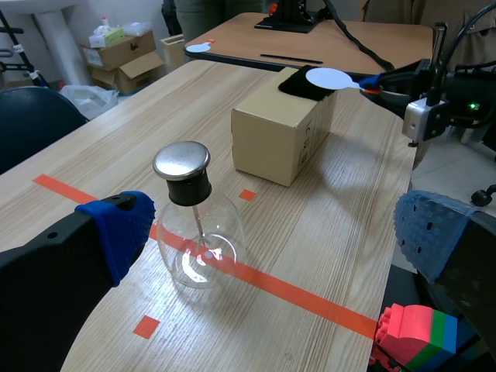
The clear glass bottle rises 15 centimeters from the work surface.
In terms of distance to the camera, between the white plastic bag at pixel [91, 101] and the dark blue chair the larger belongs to the white plastic bag.
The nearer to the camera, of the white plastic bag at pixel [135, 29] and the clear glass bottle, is the clear glass bottle.
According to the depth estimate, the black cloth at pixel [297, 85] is 45 centimeters from the camera.
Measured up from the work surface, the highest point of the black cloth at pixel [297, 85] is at 11 centimeters.
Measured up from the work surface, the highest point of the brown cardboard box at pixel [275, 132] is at 10 centimeters.
